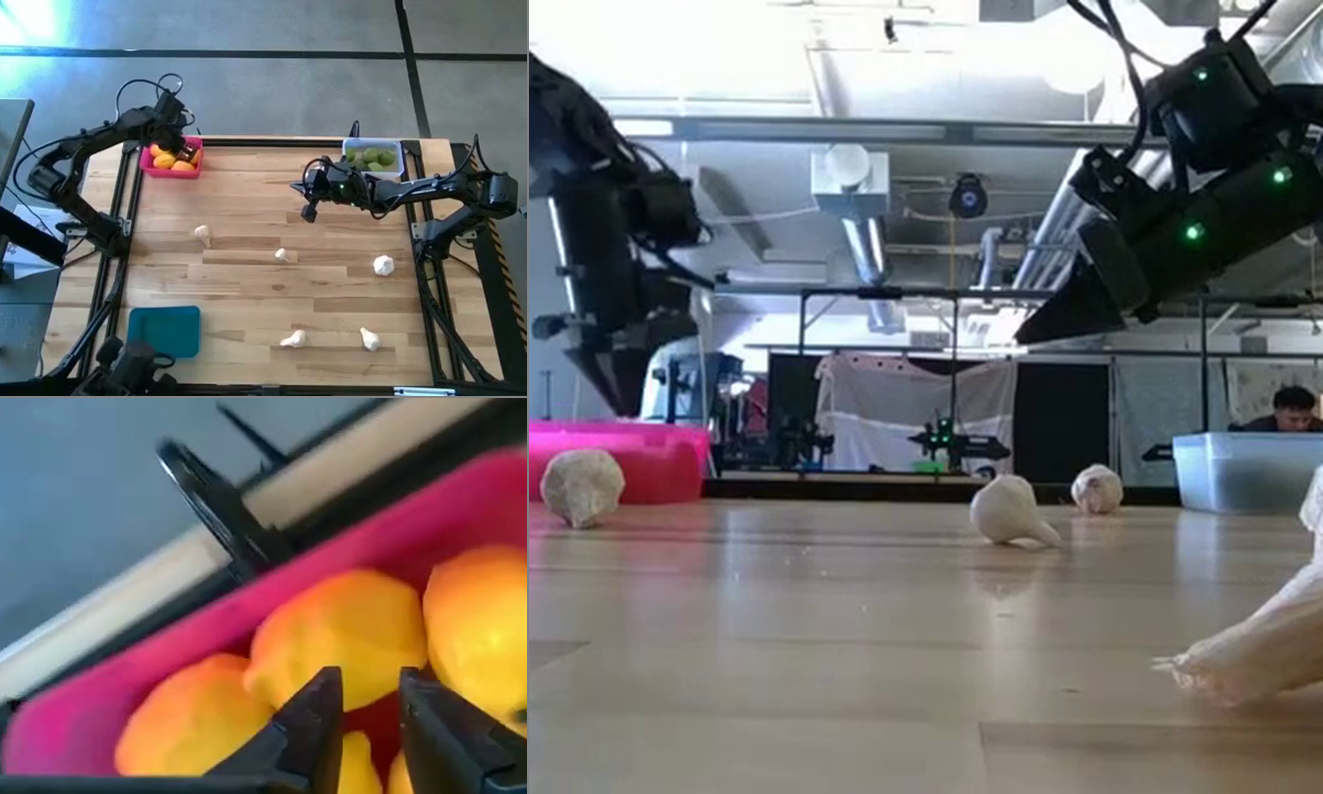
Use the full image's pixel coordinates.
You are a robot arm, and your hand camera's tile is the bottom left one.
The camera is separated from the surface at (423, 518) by 0.122 m.
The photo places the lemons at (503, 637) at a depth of 0.114 m.
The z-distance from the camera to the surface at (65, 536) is 1.188 m.
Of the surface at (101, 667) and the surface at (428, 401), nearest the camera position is the surface at (101, 667).
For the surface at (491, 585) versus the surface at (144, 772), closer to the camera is the surface at (491, 585).
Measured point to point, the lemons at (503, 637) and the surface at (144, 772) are 0.125 m apart.
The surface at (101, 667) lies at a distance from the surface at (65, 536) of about 1.141 m.
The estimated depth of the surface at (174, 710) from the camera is 0.156 m.
